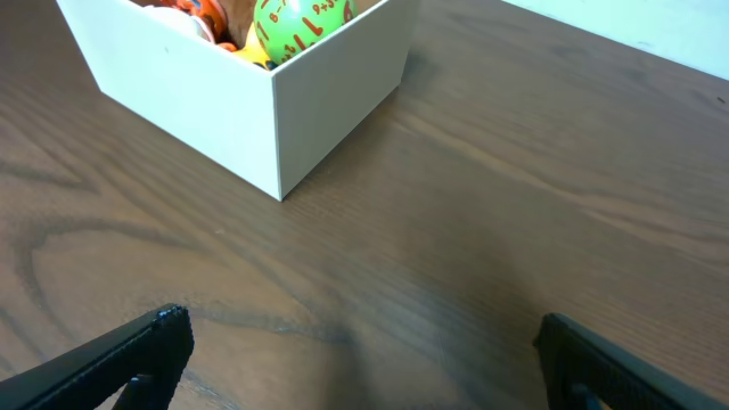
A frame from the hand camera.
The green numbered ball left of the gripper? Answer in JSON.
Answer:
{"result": true}
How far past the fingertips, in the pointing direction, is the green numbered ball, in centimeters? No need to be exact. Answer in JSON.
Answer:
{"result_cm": 16}
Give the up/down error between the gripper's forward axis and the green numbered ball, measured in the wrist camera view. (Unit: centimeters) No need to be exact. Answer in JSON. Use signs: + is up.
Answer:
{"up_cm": 8}
